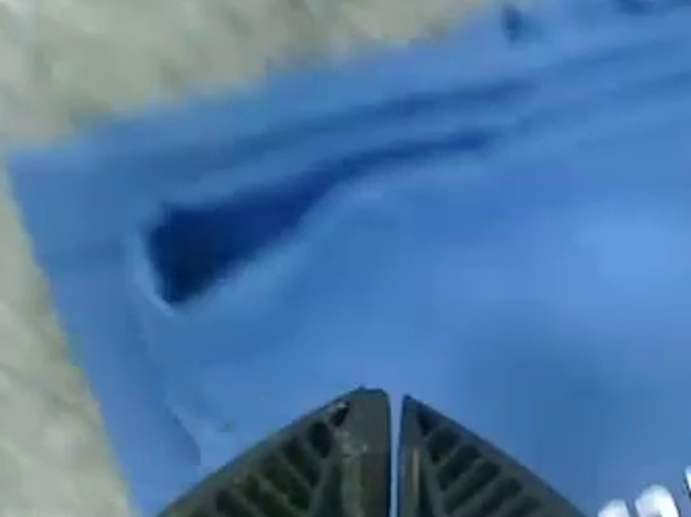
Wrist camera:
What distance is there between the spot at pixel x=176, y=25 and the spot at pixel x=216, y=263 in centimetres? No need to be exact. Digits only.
4
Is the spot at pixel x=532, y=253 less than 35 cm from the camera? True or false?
True.
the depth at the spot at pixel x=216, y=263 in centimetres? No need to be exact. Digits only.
16
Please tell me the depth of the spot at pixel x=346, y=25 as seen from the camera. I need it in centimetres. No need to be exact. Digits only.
17
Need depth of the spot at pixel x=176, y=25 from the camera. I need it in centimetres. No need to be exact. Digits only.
17
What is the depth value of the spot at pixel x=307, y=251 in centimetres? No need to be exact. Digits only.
16
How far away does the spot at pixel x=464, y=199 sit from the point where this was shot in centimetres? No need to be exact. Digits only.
16
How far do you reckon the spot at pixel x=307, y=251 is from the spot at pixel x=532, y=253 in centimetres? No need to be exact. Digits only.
4
